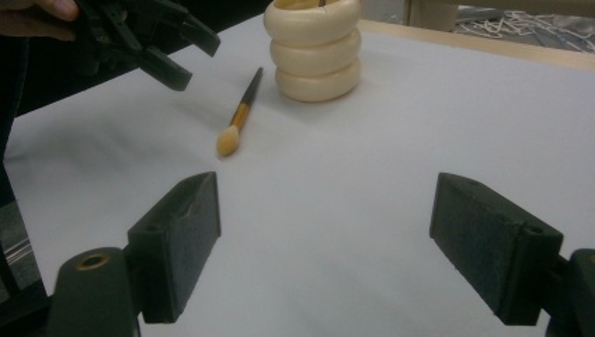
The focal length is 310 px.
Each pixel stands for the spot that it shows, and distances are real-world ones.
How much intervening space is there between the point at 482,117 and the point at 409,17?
1.425 metres

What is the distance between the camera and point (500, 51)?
1.359ft

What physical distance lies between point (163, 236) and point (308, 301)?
0.459 feet

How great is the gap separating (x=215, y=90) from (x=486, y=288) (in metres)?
0.382

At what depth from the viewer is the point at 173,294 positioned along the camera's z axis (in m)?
0.068

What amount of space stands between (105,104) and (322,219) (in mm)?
357

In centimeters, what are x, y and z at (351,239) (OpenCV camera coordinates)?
(3.8, 4.8, 21.1)

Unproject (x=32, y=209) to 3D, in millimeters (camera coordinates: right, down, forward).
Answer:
(-242, 37, 278)

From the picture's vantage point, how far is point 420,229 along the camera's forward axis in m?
0.208

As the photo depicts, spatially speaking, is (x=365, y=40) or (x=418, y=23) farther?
(x=418, y=23)

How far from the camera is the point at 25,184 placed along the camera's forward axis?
30.6 centimetres

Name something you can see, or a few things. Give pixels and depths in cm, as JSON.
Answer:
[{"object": "cup", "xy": [316, 54], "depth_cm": 30.3}]

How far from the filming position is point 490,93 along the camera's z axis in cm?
31.4

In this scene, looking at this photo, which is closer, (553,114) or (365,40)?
(553,114)

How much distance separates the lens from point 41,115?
41.0 cm

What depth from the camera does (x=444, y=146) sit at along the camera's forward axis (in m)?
0.265

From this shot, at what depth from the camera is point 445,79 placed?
0.346 meters

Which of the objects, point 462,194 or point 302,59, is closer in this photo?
point 462,194
